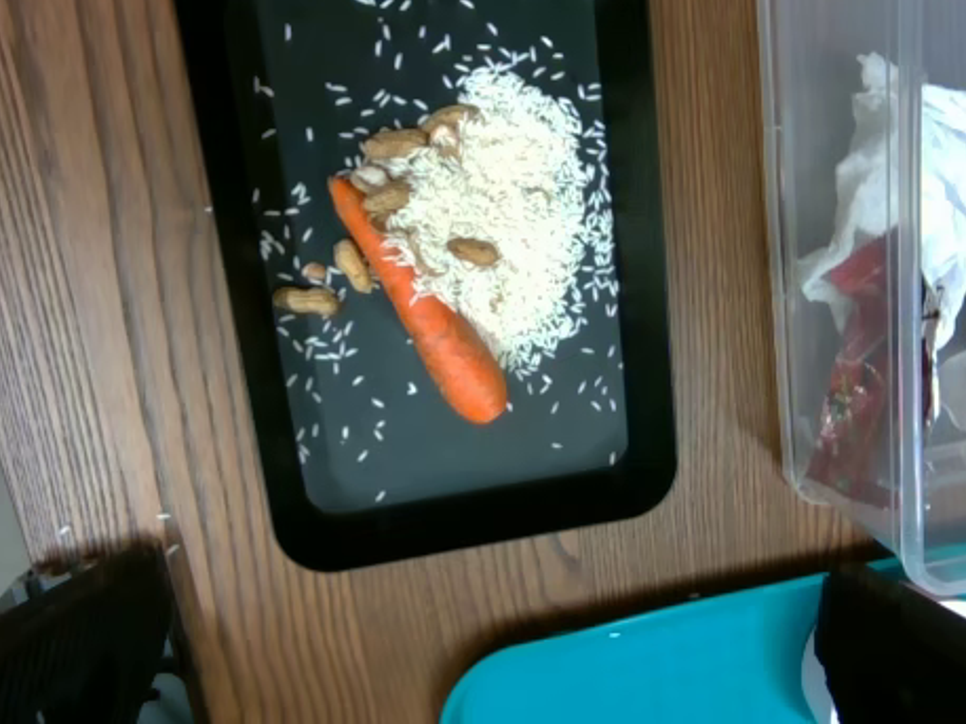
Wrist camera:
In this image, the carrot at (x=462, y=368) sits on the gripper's left.
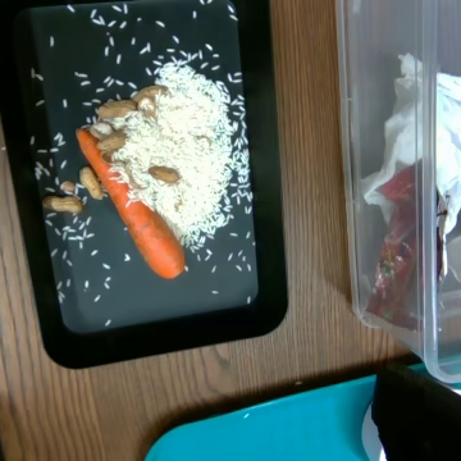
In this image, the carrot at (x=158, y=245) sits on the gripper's left.
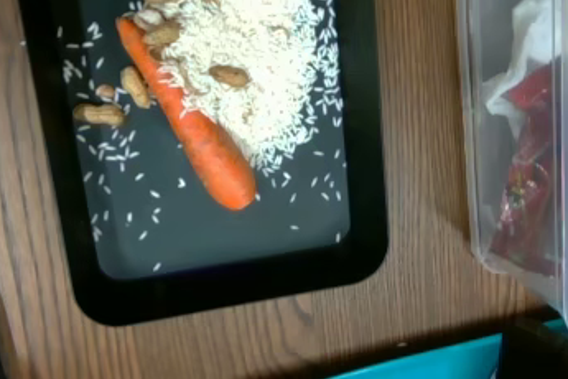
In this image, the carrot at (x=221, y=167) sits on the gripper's left.
